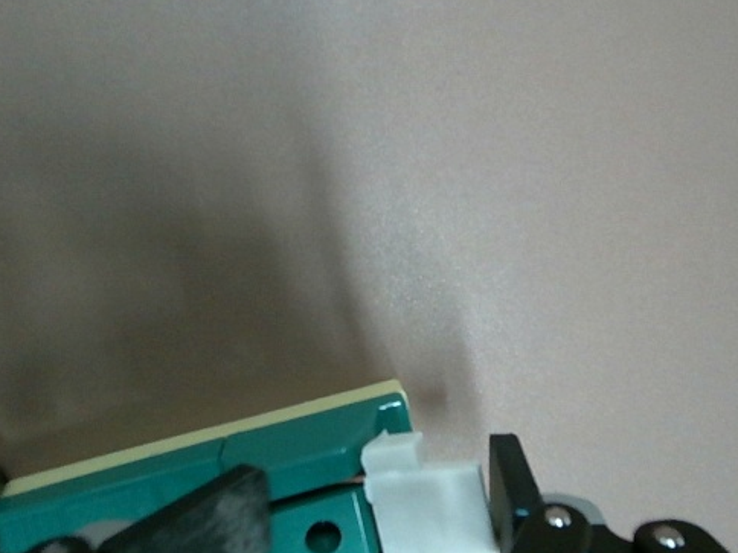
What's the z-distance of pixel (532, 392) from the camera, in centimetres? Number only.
19.8
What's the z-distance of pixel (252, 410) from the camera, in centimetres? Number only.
19.0
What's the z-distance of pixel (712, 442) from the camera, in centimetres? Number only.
20.6
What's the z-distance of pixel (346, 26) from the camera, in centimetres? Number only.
18.5
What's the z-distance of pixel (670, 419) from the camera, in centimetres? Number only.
20.4
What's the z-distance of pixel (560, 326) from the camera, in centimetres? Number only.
19.8
